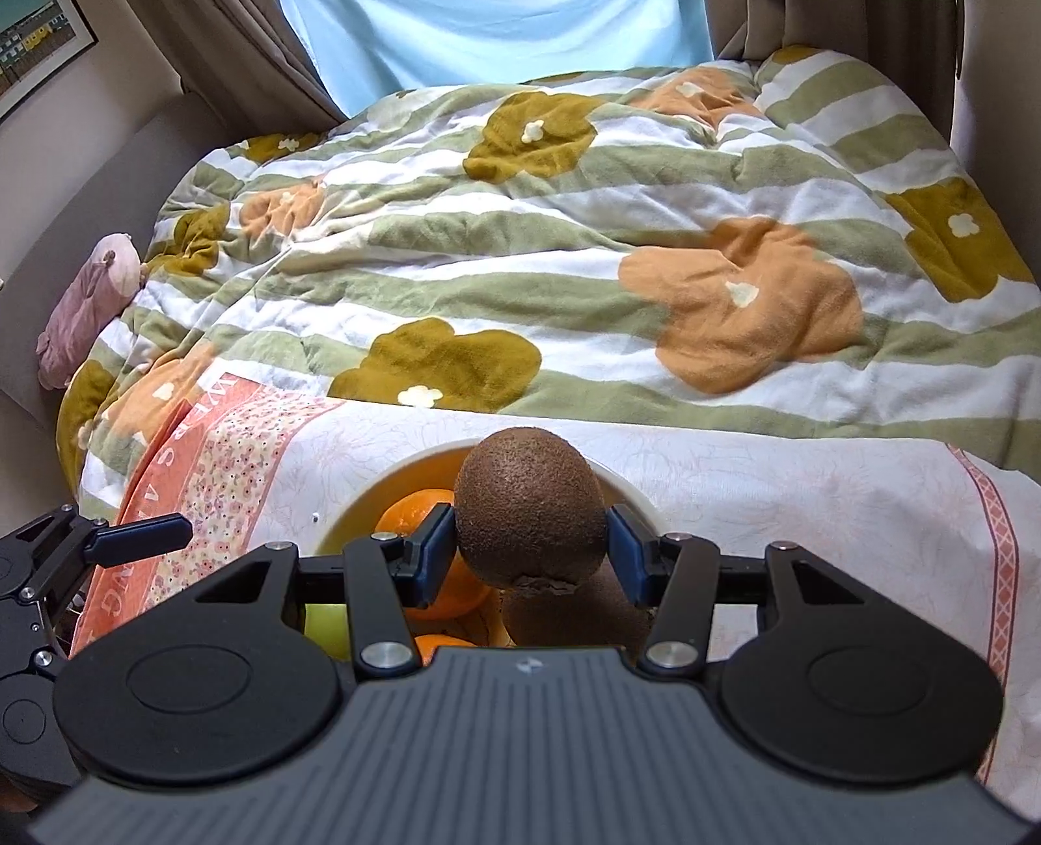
(1) The flowered quilt near 764,247 or the brown kiwi near 529,503, farther from camera?
Solution: The flowered quilt
(2) How wide is the brown kiwi near 529,503, so I know how far to open the claw (centimeters)? Roughly is fine. Don't use digits.
Solution: Four centimetres
